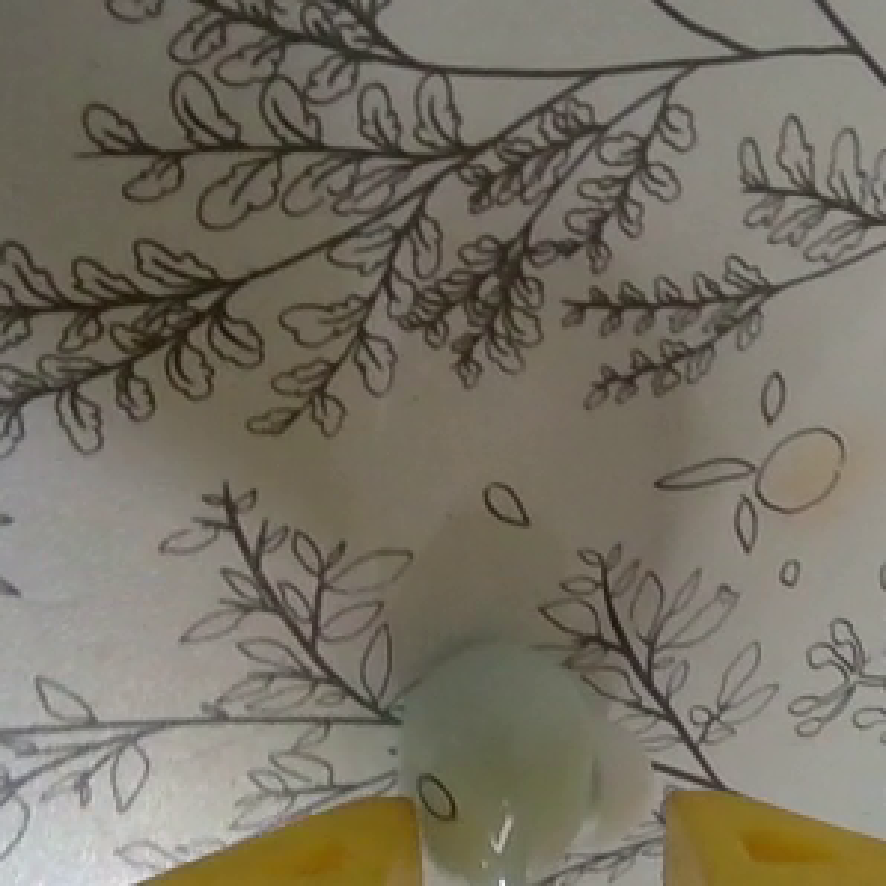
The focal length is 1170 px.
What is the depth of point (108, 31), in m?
0.063
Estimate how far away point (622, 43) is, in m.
0.075
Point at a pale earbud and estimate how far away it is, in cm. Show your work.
Location: (500, 792)
Edges: (449, 652), (567, 855)
Apparent size = sqrt((567 - 449)^2 + (855 - 652)^2) = 235 px
Physical size: about 2.0 cm
Depth = focal length * physical size / apparent size = 1170 * 2.0 / 235 = 10.0 cm
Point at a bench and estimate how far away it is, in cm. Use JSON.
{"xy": [465, 144], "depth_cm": 7.4}
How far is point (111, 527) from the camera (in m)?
0.078
